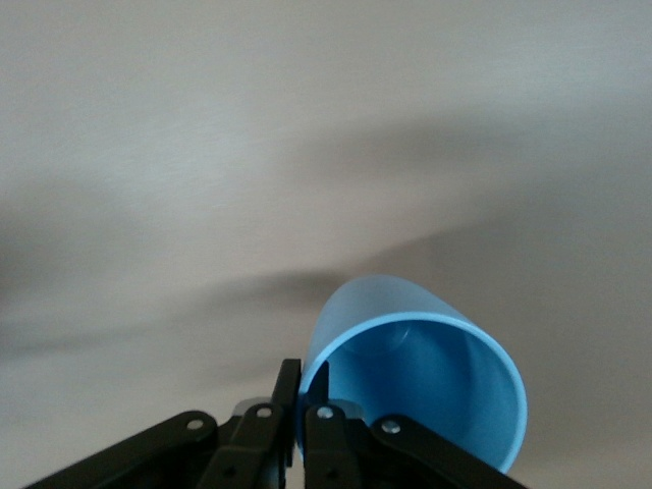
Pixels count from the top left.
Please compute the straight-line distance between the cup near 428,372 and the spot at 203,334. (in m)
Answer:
0.167 metres.
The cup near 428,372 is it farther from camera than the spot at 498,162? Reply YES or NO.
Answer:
NO.
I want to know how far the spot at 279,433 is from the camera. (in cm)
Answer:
10.9 centimetres.
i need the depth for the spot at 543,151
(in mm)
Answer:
264 millimetres.
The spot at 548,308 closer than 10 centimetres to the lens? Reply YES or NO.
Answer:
NO.
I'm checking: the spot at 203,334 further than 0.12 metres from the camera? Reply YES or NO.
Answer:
YES.
